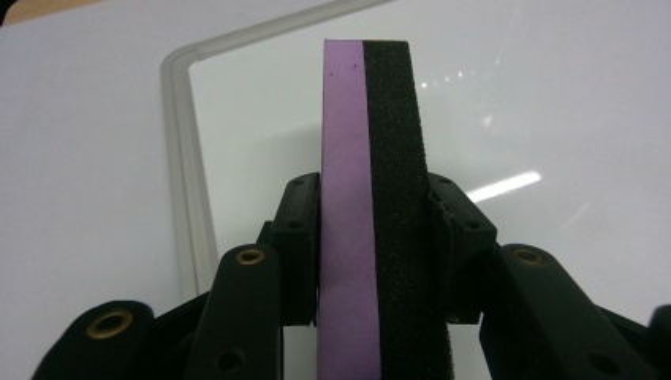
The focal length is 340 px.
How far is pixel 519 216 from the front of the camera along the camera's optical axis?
148 mm

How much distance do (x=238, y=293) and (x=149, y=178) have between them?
15.5cm

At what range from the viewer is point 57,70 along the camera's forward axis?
24.8 cm

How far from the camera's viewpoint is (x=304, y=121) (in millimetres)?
187

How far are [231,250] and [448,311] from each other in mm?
50

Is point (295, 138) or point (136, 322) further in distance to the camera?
point (295, 138)

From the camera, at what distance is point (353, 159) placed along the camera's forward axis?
94 millimetres

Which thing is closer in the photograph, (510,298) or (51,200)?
(510,298)

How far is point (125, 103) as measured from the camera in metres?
0.222

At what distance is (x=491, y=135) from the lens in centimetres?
16.9

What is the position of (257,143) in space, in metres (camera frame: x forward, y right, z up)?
(0.183, -0.042, 0.025)

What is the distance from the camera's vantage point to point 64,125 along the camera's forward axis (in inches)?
8.58

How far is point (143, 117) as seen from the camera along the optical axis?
8.38 inches

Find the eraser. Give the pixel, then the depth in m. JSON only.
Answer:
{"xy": [367, 197], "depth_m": 0.089}

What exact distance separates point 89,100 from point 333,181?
22.1cm

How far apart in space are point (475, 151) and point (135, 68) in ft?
0.754

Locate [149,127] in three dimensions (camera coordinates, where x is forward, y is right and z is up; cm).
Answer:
(20.8, -11.3, 3.8)

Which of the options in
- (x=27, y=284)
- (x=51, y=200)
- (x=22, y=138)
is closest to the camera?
(x=27, y=284)
